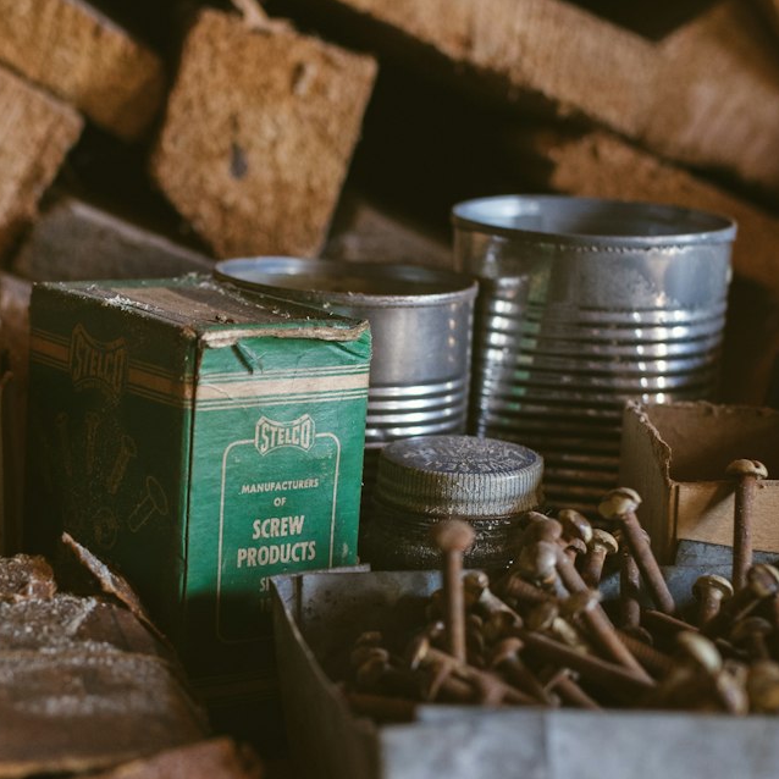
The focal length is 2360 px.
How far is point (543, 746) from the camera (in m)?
0.573
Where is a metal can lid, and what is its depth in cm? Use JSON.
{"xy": [458, 476], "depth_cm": 70.9}
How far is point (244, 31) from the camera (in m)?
0.811
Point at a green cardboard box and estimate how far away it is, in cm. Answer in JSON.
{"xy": [198, 447], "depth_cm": 68.5}
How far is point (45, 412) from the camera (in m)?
0.759
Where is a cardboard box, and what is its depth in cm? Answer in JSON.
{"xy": [0, 717], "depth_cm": 59.8}
